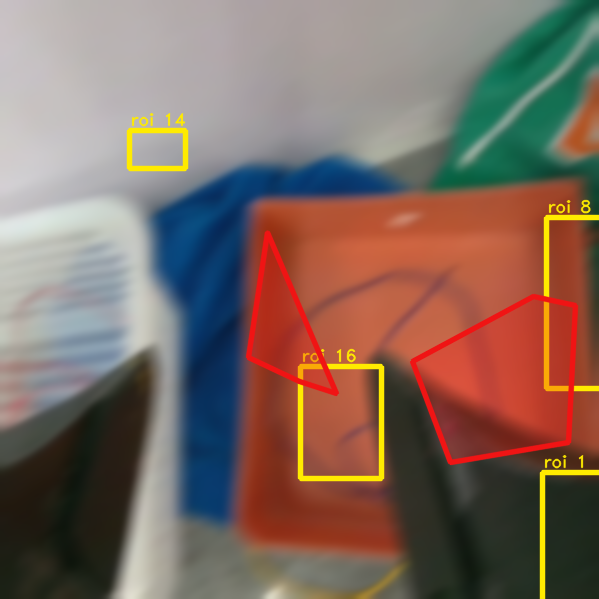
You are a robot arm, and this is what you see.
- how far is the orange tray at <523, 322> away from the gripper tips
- 0.226 m
